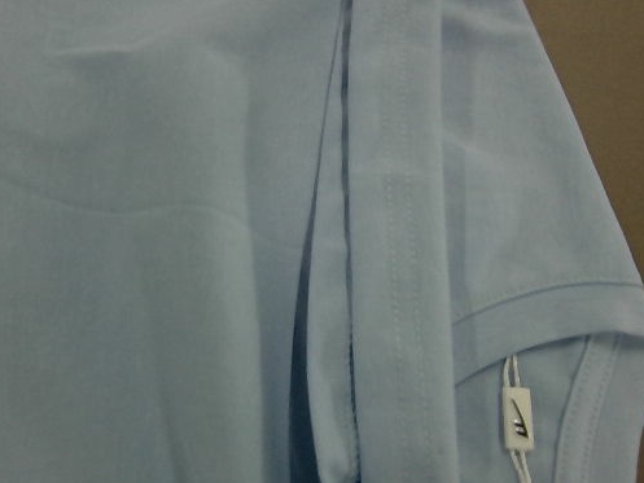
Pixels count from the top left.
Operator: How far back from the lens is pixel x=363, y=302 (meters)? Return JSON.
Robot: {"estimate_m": 0.186}
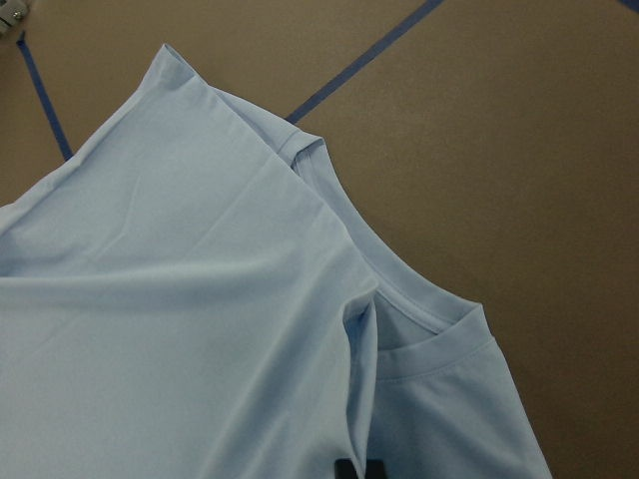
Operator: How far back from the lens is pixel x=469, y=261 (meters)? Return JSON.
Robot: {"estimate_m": 0.275}
